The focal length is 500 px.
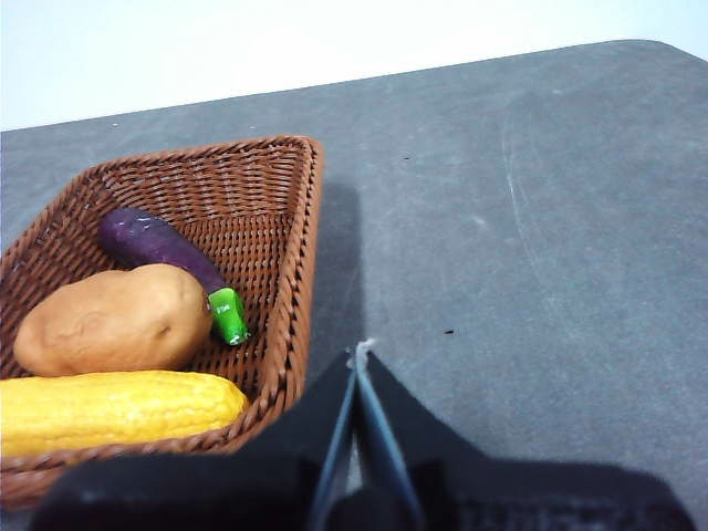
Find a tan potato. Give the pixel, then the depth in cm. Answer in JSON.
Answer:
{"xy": [114, 321], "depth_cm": 23.3}

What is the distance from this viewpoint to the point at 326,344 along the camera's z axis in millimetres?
296

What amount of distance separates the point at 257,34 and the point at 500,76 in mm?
321

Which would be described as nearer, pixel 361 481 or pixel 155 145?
pixel 361 481

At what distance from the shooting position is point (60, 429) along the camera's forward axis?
20.7 centimetres

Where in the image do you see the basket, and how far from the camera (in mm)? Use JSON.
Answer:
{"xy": [295, 253], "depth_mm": 269}

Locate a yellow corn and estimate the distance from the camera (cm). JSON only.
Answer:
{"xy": [112, 409], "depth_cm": 21.1}

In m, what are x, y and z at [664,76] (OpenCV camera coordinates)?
(0.338, -0.210, 0.560)

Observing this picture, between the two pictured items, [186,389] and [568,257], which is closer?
[186,389]

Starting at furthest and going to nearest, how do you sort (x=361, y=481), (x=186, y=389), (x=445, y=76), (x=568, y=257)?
(x=445, y=76) > (x=568, y=257) > (x=186, y=389) > (x=361, y=481)

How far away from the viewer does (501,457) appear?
0.741 ft

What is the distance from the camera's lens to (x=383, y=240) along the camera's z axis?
37.5cm

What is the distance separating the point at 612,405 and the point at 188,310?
8.29 inches

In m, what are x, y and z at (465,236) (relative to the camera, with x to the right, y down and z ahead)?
(0.075, -0.020, 0.366)

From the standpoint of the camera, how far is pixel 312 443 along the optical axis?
82 mm

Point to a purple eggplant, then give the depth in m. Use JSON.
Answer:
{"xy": [156, 242], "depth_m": 0.308}

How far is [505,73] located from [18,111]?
2.179 ft

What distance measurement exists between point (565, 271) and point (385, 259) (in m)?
0.12

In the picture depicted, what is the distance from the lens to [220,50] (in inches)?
26.27

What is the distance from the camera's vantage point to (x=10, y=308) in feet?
0.92

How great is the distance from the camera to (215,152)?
1.273 feet
